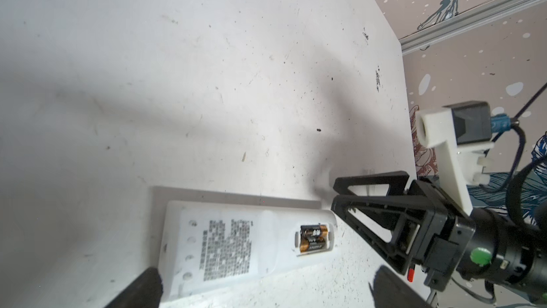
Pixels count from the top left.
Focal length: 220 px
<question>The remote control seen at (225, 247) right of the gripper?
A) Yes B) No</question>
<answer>B)</answer>
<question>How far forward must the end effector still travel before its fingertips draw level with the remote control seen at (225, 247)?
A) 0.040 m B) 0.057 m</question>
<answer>A)</answer>
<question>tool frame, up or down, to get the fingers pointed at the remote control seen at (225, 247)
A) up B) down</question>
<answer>B)</answer>
